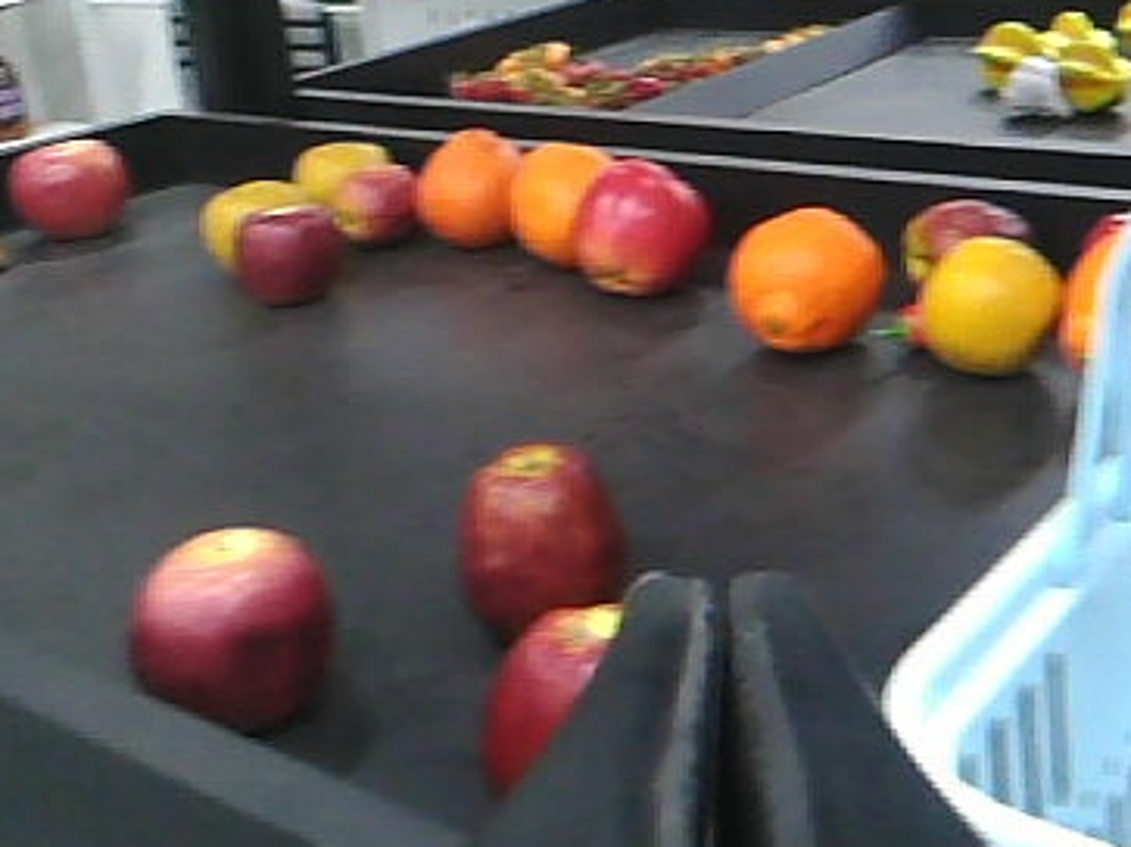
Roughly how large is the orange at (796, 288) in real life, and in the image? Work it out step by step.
Physical span ≈ 9.4 cm
Edge pixels: (753, 332), (858, 226)
Span in the image = √((858 − 753)² + (332 − 226)²) = 149 px
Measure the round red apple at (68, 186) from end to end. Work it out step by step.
Physical span ≈ 8.4 cm
Edge pixels: (68, 141), (68, 238)
Span in the image = 238 − 141 = 97 px
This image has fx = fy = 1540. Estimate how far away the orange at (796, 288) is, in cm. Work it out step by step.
Distance = focal length × physical span ÷ span in the image = 1540 × 9.4 ÷ 149 = 97.2 cm
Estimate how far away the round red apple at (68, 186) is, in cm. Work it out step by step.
Distance = focal length × physical span ÷ span in the image = 1540 × 8.4 ÷ 97 = 133.4 cm
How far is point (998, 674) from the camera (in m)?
0.382
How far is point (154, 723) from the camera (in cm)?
51.1
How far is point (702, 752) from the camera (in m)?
0.091
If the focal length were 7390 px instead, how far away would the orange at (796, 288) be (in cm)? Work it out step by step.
Distance = focal length × physical span ÷ span in the image = 7390 × 9.4 ÷ 149 = 466.2 cm
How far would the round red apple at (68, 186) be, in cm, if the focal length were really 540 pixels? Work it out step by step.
Distance = focal length × physical span ÷ span in the image = 540 × 8.4 ÷ 97 = 46.8 cm
